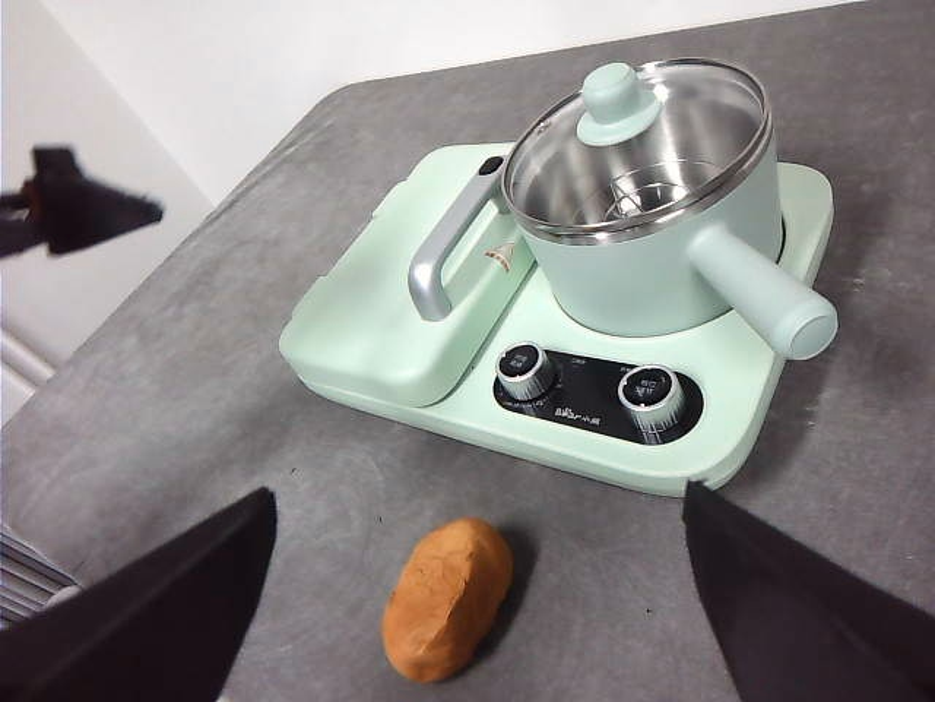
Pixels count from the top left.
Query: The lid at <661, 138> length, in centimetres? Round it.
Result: It's about 15 cm long.
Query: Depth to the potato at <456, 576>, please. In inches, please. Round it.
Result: Roughly 14 in from the viewpoint.
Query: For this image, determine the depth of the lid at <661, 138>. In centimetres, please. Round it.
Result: It's roughly 40 cm from the lens.
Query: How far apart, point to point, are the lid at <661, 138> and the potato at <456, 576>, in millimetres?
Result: Somewhere around 286 mm.
